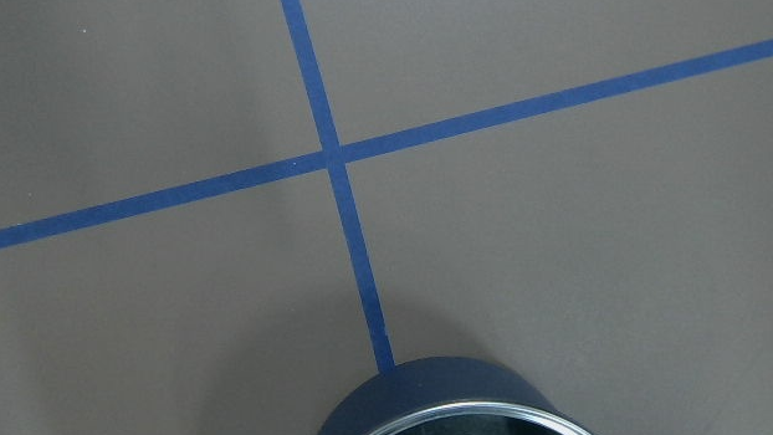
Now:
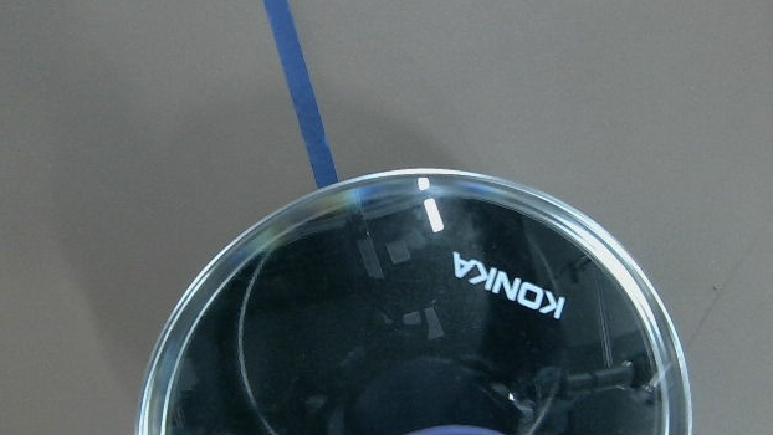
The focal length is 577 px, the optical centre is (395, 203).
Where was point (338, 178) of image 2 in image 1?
[394, 363]
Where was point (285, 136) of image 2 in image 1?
[354, 326]
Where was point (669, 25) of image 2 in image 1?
[648, 244]
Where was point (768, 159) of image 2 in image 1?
[728, 345]
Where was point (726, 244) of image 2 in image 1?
[697, 411]
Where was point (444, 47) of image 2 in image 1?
[477, 260]
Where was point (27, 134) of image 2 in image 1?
[157, 325]
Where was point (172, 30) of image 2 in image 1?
[273, 247]
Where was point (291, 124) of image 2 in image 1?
[359, 318]
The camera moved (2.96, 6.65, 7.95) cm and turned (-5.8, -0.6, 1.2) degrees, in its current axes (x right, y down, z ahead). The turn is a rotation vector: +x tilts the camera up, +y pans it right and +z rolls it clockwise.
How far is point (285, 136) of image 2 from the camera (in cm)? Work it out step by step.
Match in image 1: (354, 326)
Lens distortion: small
Corrected for the turn = (354, 326) rotated by (5.8, 0.6, -1.2) degrees = (363, 267)
Shift in y = 267 − 136 = 131 px
Pixels from centre = 267 − 203 = 64 px
Depth = (focal length × move down − pixels from centre × move ahead) / shift = (577 × 6.65 − 64 × 7.95) / 131 = (3837.05 − 508.8) / 131 = 3328.25 / 131 = 25.4 cm
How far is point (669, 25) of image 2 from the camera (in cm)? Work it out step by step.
Match in image 1: (648, 244)
Lens distortion: small
Corrected for the turn = (648, 244) rotated by (5.8, 0.6, -1.2) degrees = (655, 180)
Shift in y = 180 − 25 = 155 px
Pixels from centre = 180 − 203 = -23 px
Depth = (focal length × move down − pixels from centre × move ahead) / shift = (577 × 6.65 − (-23) × 7.95) / 155 = (3837.05 − (-182.85)) / 155 = 4019.9 / 155 = 25.9 cm
